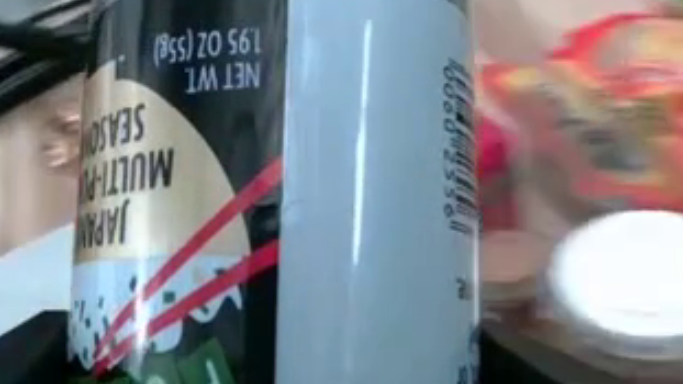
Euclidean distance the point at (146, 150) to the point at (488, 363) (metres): 0.053
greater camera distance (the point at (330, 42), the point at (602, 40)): point at (602, 40)
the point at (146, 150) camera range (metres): 0.087
